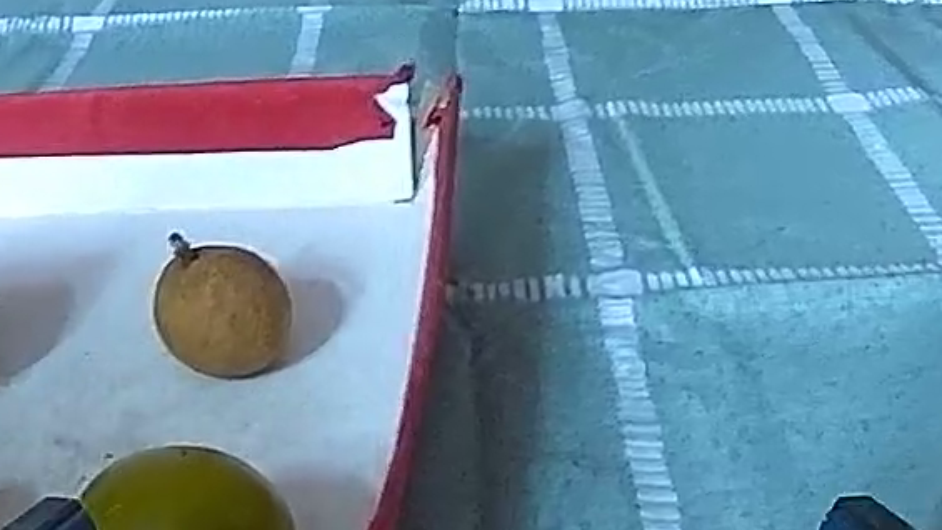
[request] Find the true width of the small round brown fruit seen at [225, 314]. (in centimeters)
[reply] Somewhere near 2.9 centimeters.
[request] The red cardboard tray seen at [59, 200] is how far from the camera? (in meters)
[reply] That's 0.326 meters.
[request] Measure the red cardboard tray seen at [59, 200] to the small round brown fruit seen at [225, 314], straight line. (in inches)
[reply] Estimated: 3.9 inches.
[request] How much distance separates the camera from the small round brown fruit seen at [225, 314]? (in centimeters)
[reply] Estimated at 25.2 centimeters.
